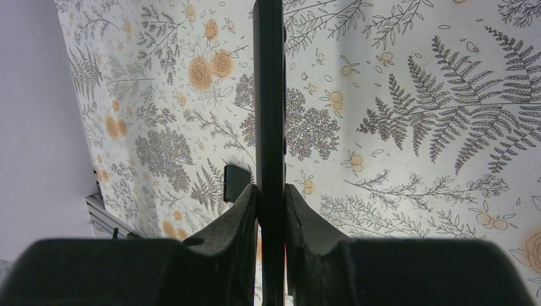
What's the 3D distance the point at (x=148, y=32) to the point at (x=303, y=148)? Tell me briefly.
=> The distance is about 0.270 m.
Please report the distance between the lens and the point at (x=114, y=80). Tell me briefly.
=> It's about 0.457 m away.
Which one's nearer, the point at (x=148, y=32) or the point at (x=303, y=148)? Tell me briefly.
=> It looks like the point at (x=303, y=148) is nearer.
I want to know how far the point at (x=489, y=102) is from the camera. Tell me briefly.
=> It's roughly 0.186 m from the lens.
Which one is deeper in the image, the point at (x=87, y=117) or the point at (x=489, y=39)? Tell me briefly.
=> The point at (x=87, y=117) is the more distant one.
How far does the camera sit from the point at (x=196, y=224)? Tell me briefly.
=> Approximately 0.442 m.
